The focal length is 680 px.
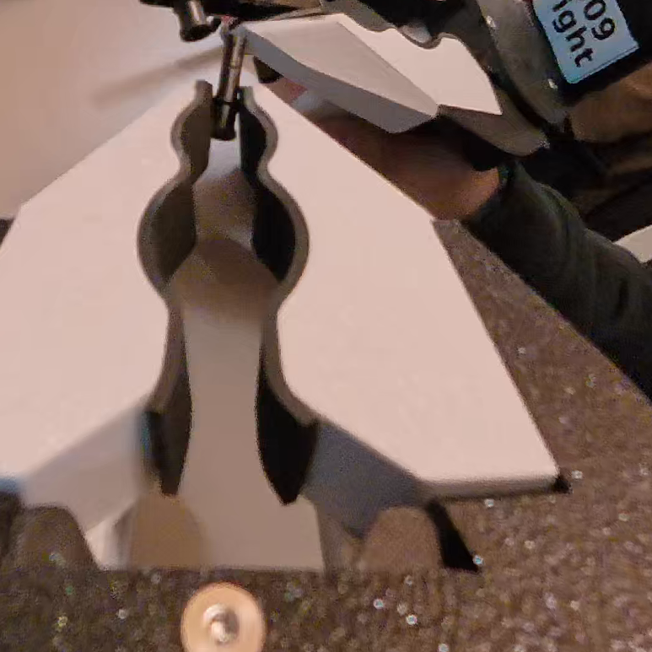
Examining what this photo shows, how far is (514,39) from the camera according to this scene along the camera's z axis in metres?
0.238

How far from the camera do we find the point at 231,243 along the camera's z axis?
0.854ft

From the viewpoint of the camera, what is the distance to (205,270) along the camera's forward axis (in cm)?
24.0

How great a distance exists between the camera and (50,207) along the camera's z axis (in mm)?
92

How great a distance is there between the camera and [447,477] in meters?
0.072

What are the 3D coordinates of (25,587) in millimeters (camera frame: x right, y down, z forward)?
(-24, 19, 56)

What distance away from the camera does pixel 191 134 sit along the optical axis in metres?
0.112

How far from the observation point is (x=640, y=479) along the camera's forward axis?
74 millimetres

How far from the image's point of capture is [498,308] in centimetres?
8.8

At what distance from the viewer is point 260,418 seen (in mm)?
85
